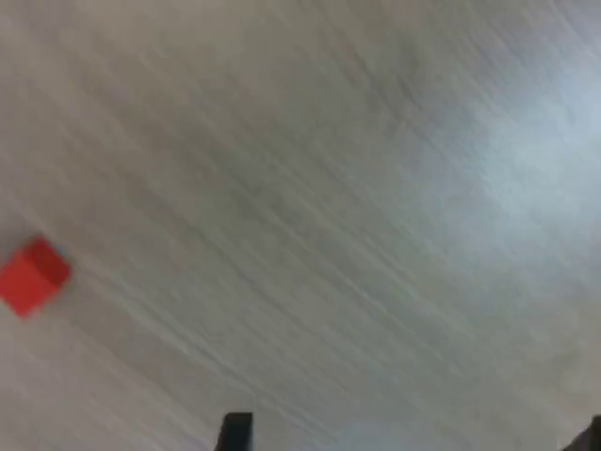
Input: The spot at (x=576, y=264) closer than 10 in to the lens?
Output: no
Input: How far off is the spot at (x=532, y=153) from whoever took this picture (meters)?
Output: 0.314 m
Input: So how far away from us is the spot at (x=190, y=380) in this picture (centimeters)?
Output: 34.0 cm
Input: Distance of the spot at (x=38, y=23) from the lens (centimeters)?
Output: 27.6 cm
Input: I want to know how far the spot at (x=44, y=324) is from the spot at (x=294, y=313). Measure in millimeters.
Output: 139 mm
